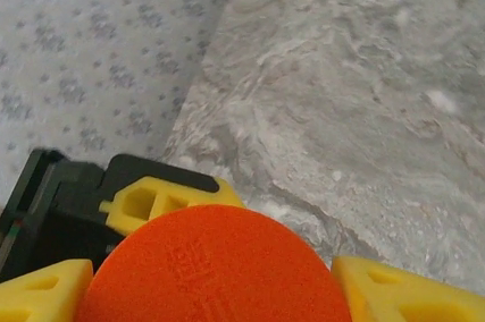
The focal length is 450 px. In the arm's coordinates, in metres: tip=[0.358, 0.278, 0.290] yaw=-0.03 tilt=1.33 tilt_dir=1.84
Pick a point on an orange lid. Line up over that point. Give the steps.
Orange lid: at (211, 296)
Going straight down, the gripper lands at: (212, 281)
Error right in the picture ≈ 0.012 m
Error up in the picture ≈ -0.010 m
Picture right, in the arm's axes = (cos(yaw), sin(yaw)) = (cos(-0.03), sin(-0.03)) = (1.000, -0.030)
Picture up, in the arm's axes = (-sin(yaw), cos(yaw)) = (0.030, 1.000)
Move = error right × picture right + error up × picture up = 0.012 × (1.000, -0.030) + (-0.010) × (0.030, 1.000) = (0.012, -0.010) m
Target = tip + move = (0.358, 0.278) + (0.012, -0.010) = (0.370, 0.268) m
Distance to move = √(0.012² + (-0.010)²) = 0.016 m
Already lined up (within 0.02 m)? 0.016 < 0.02, so yes
